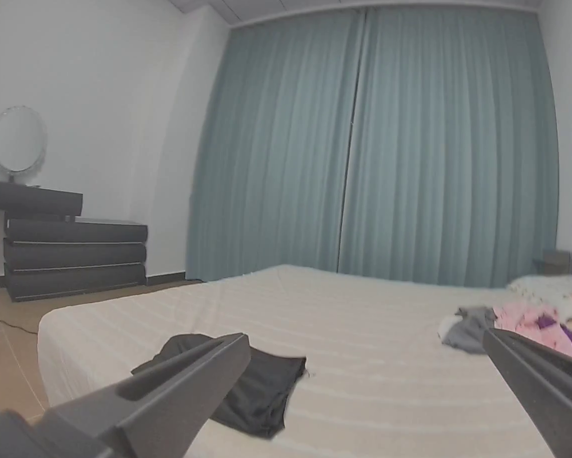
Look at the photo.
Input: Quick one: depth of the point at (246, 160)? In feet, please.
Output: 8.0 ft
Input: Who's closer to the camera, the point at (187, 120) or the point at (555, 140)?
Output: the point at (555, 140)
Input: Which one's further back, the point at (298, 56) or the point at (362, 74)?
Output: the point at (298, 56)
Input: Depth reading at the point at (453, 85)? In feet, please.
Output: 5.1 ft
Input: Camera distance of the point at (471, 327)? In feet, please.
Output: 1.9 ft
